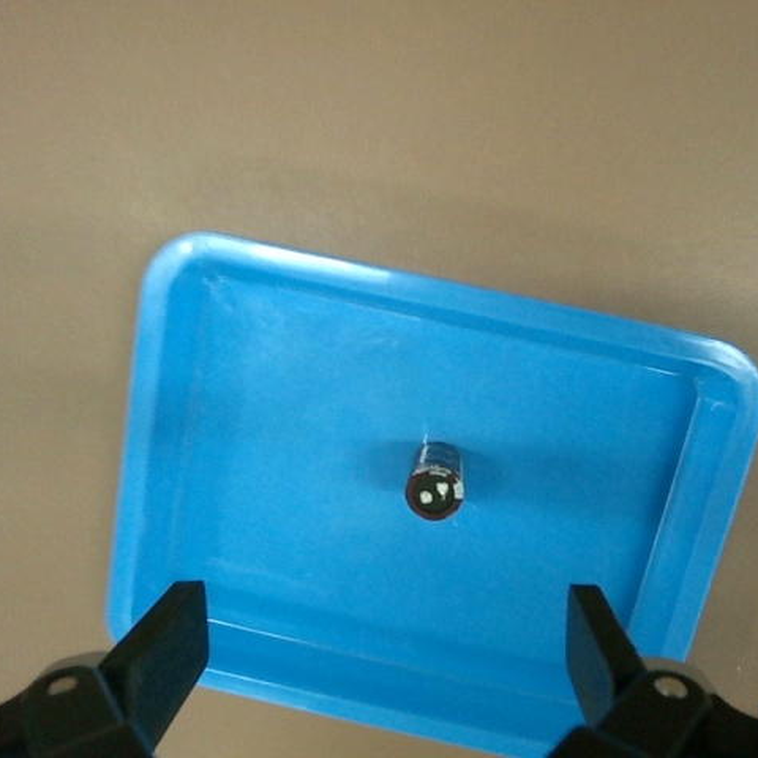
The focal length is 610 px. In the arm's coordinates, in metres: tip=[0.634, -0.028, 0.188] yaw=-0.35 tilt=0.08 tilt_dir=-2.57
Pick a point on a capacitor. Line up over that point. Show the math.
Capacitor: at (435, 485)
Spot straight below the gripper: (421, 454)
Gap right in the image ≈ 0.007 m
Gap up in the image ≈ -0.011 m
Image right, in the arm's axes = (cos(yaw), sin(yaw)) = (cos(-0.35), sin(-0.35)) = (0.939, -0.343)
Image up, in the arm's axes = (-sin(yaw), cos(yaw)) = (0.343, 0.939)
Move = gap right × image right + gap up × image up = 0.007 × (0.939, -0.343) + (-0.011) × (0.343, 0.939) = (0.003, -0.013) m
Target = tip + move = (0.634, -0.028) + (0.003, -0.013) = (0.637, -0.041) m
Distance to move = √(0.003² + (-0.013)²) = 0.013 m
Already lined up (within 0.02 m)? 0.013 < 0.02, so yes
